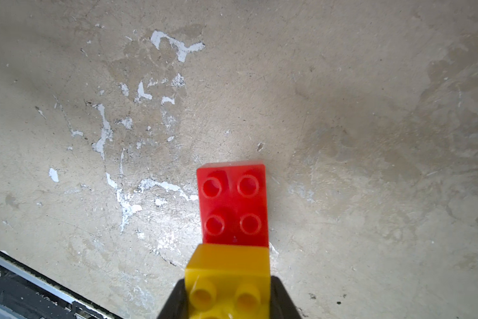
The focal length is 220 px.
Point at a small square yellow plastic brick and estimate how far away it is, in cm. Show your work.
Position in the image: (228, 271)
Endpoints: (189, 300), (269, 301)
Apparent span = sqrt((269 - 189)^2 + (301 - 300)^2) = 80 px
Actual span ≈ 2.9 cm
Distance = focal length * actual span / apparent span = 220 * 2.9 / 80 = 8.0 cm
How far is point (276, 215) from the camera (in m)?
0.235
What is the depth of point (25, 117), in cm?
26.9
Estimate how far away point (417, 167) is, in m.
0.211
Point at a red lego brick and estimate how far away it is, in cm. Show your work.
Position in the image: (230, 183)
Endpoints: (200, 206), (266, 203)
Apparent span = sqrt((266 - 200)^2 + (206 - 203)^2) = 66 px
Actual span ≈ 3.1 cm
Distance = focal length * actual span / apparent span = 220 * 3.1 / 66 = 10.3 cm
